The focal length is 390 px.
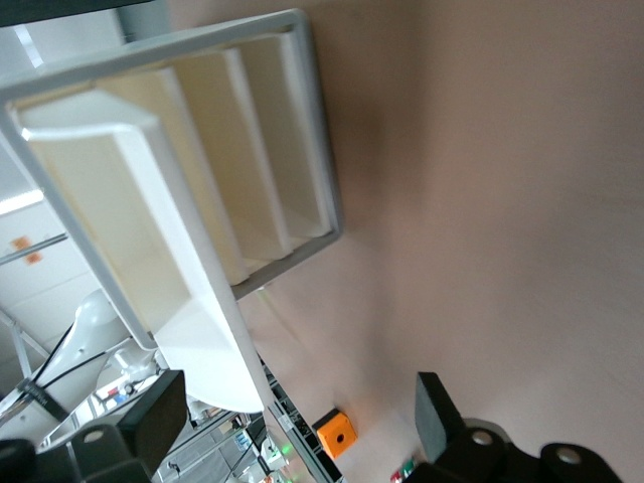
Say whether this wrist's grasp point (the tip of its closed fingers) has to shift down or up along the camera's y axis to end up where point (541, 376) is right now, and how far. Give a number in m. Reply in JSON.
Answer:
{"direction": "down", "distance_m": 0.059}

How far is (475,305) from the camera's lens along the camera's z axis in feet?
1.282

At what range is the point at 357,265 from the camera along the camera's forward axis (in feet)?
1.819

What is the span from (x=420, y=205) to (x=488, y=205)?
0.080m

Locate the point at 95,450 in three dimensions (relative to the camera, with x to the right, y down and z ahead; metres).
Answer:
(-0.058, 0.052, 0.098)

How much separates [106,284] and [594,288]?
0.424m

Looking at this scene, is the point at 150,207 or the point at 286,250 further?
the point at 286,250

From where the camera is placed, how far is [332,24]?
378 mm

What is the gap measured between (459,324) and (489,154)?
20.2cm

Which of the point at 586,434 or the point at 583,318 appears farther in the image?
the point at 586,434

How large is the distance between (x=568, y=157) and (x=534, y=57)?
2.64 inches

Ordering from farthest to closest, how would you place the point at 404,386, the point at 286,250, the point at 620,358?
the point at 404,386 → the point at 286,250 → the point at 620,358

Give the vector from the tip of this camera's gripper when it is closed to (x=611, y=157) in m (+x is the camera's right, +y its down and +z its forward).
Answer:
(0.183, -0.116, 0.069)

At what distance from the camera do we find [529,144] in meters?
0.271

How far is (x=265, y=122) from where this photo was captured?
440 millimetres

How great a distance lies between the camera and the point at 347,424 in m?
0.936

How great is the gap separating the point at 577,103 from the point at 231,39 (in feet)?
0.961

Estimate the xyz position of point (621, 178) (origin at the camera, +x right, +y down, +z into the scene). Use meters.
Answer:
(0.179, -0.041, 0.234)

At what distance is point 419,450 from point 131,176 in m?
0.631

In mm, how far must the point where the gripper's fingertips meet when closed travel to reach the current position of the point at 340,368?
680

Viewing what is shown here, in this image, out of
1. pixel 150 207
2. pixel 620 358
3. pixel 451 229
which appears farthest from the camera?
pixel 451 229

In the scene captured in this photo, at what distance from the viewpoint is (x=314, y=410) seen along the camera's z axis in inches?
46.97

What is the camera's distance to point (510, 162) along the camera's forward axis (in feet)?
0.948

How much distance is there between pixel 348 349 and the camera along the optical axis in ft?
2.382

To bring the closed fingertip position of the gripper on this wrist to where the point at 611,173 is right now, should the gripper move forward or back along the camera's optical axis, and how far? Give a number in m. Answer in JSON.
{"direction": "forward", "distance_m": 0.073}

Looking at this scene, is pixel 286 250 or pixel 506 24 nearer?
pixel 506 24

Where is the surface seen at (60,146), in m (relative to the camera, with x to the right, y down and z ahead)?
(-0.212, -0.080, 0.310)
